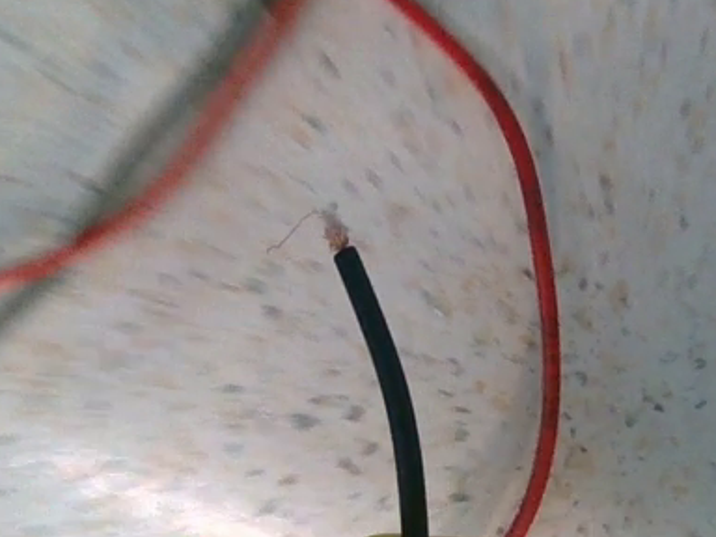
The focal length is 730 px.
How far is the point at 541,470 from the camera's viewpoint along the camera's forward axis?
0.413 feet

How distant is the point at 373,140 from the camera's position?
13.2 cm

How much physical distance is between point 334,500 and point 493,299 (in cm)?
4.8

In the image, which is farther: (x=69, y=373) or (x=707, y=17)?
(x=69, y=373)

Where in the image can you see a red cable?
(543,263)

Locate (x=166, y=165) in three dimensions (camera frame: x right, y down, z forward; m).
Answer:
(-0.035, -0.019, 0.140)

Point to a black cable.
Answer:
(398,396)

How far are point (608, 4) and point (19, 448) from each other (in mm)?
138

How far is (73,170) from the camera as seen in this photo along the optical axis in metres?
0.144

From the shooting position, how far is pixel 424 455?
5.15 inches

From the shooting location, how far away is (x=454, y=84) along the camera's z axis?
0.128 m

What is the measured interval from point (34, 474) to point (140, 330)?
37 mm

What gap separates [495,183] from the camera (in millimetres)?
127

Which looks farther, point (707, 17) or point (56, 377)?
point (56, 377)

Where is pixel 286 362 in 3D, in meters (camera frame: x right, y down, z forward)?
(-0.013, 0.018, 0.136)

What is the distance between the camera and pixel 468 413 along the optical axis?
129 millimetres

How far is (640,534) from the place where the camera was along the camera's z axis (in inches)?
4.85
